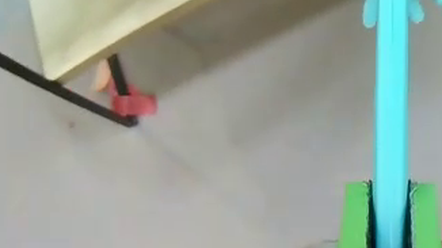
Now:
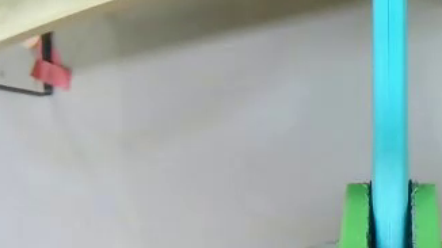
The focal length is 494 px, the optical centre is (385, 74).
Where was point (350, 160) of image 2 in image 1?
[436, 84]
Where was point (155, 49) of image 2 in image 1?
[238, 51]
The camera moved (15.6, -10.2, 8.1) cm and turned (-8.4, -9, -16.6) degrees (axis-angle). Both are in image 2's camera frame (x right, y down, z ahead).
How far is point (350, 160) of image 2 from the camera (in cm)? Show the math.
In image 1: (436, 84)
Lens distortion: small
Corrected for the turn = (436, 84) rotated by (8.4, 9, 16.6) degrees = (521, 38)
Parallax in x = 521 - 350 = 171 px
Pixels from centre = 521 - 385 = 136 px
Depth = (focal length × move right - pixels from centre × move ahead) / parallax = (494 × 15.6 - 136 × 8.1) / 171 = (7706.4 - 1101.6) / 171 = 6604.8 / 171 = 38.6 cm
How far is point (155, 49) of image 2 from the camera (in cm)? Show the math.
In image 1: (238, 51)
Lens distortion: too large to triangulate
Depth ≈ 40.8 cm
